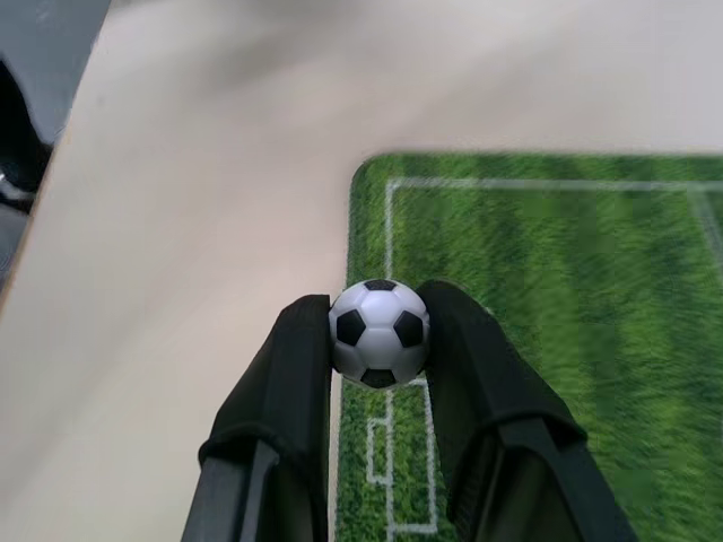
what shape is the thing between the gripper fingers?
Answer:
it's round, like a sphere.
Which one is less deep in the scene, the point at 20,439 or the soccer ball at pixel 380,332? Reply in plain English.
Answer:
The soccer ball at pixel 380,332, by the look of it.
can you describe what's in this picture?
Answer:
two black gripper fingers hold a small black and white soccer ball over a pale surface with a green mat printed like a soccer field.
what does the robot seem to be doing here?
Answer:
it seems to be picking up or placing a small ball with its gripper.
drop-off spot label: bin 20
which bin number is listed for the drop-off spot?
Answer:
the drop-off spot is bin 20.
